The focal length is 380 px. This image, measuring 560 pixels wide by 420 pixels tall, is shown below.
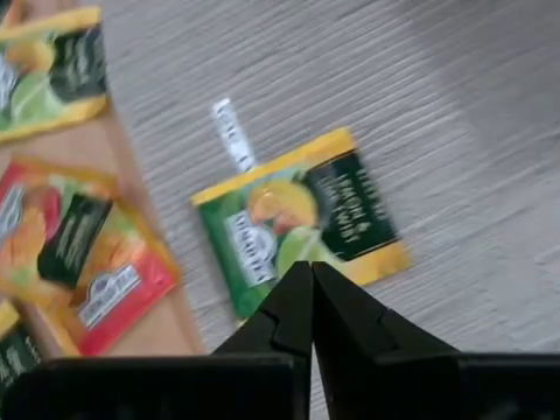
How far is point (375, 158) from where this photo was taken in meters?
0.17

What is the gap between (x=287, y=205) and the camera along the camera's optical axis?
16.8cm

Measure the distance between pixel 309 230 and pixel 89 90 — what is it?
0.14 metres

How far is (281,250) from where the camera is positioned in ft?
0.54

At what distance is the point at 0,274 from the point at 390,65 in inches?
8.32

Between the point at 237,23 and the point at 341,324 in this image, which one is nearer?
the point at 341,324

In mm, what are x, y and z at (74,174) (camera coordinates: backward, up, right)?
(-187, 18, -102)

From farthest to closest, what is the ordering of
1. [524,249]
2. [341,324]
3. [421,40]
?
[421,40] > [524,249] > [341,324]

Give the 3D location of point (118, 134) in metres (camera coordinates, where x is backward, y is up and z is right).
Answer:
(-0.191, 0.038, -0.082)

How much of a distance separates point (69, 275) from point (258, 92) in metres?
0.12

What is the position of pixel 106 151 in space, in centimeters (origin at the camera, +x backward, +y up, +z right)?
(-19.0, 3.0, -8.7)

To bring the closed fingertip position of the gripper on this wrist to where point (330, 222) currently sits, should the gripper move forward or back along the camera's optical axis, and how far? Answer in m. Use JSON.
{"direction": "forward", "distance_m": 0.055}

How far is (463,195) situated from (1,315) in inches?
8.63

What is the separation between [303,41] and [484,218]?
116 millimetres

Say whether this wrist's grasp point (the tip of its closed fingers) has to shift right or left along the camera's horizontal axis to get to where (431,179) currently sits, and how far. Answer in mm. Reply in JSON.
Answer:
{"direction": "right", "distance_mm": 54}

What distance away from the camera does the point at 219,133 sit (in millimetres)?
182

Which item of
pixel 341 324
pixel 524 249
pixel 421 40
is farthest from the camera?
pixel 421 40

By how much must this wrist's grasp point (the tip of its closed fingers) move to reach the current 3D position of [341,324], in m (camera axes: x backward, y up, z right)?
(0.038, -0.003, 0.001)

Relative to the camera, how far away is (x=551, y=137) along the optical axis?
0.16 m

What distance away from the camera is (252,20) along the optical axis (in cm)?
19.1

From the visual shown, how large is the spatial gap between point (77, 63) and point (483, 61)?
203 millimetres

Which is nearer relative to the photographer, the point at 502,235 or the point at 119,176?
the point at 502,235

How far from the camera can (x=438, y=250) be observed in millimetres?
156

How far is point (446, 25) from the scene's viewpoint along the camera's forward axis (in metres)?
0.17

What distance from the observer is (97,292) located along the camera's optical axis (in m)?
0.17

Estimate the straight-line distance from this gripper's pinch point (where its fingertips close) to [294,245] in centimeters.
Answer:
5.6

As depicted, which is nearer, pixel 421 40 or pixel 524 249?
pixel 524 249
